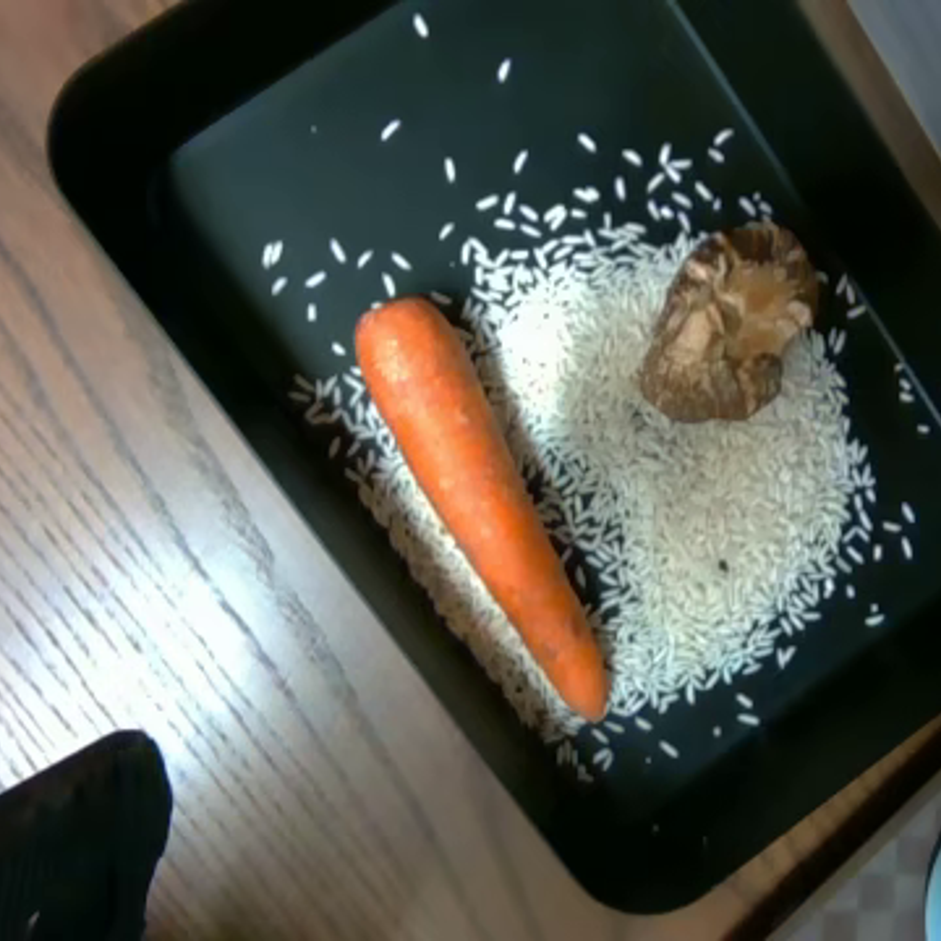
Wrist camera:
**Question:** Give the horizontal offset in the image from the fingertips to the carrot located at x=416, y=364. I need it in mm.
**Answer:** Roughly 40 mm to the left for the carrot.

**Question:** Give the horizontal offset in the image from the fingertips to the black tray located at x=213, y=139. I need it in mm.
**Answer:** Roughly 104 mm to the left for the black tray.

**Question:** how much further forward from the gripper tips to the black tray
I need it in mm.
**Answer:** Approximately 191 mm.

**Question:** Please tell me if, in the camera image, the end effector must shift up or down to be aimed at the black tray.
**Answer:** That's a move up.

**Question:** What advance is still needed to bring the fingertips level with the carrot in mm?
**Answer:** 144 mm more.

